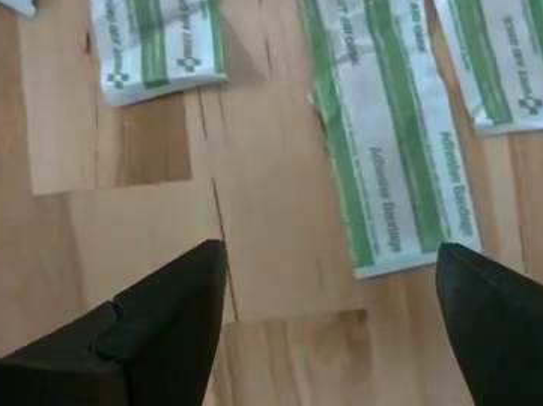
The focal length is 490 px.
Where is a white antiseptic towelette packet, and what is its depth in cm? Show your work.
Position in the image: (379, 99)
Opposite edges: (323, 123), (447, 93)
Size in pixels = √((447 − 323)² + (123 − 93)²) = 128 px
True size ≈ 3.5 cm
Distance from the camera = focal length × true size ÷ size in pixels = 490 × 3.5 ÷ 128 = 13.4 cm
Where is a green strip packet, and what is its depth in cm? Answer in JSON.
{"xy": [527, 93], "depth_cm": 13.2}
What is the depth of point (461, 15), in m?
0.13
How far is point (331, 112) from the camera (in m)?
0.13
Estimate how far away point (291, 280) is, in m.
0.13
